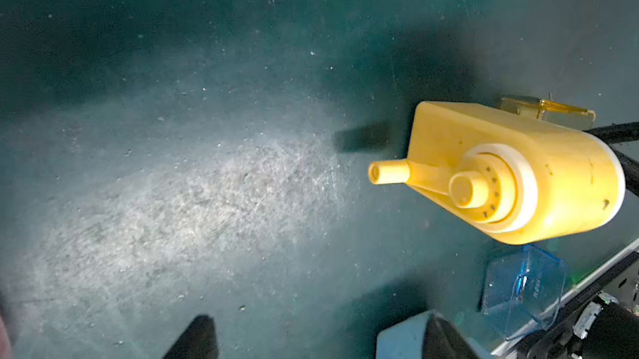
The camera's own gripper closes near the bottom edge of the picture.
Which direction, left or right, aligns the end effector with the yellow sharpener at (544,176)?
Right
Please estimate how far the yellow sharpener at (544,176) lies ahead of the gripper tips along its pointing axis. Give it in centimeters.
Approximately 6.5 cm
